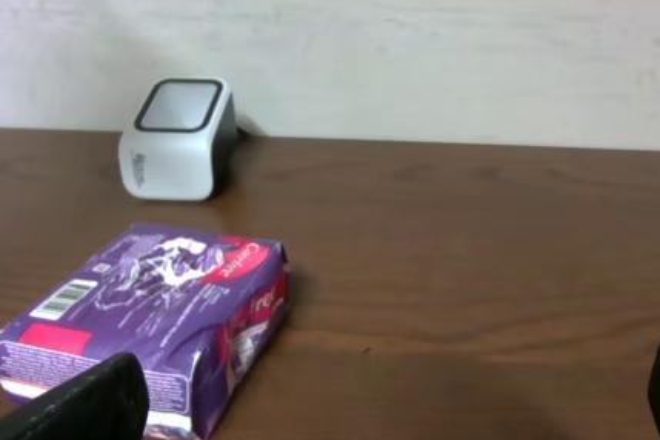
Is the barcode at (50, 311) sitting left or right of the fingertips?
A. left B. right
A.
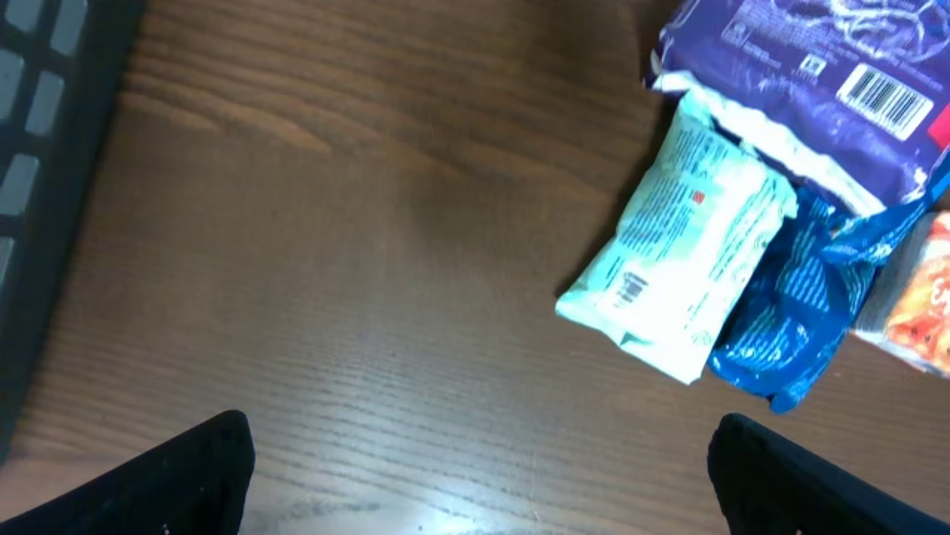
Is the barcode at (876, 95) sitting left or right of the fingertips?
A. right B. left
A.
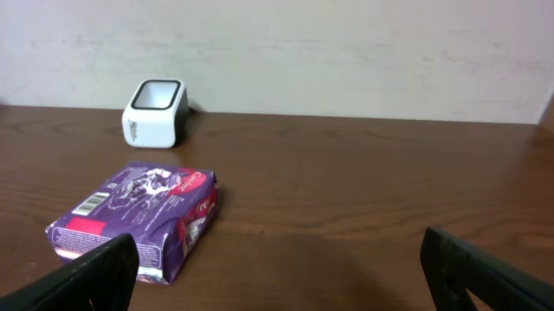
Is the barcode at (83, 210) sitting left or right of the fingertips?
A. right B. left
B.
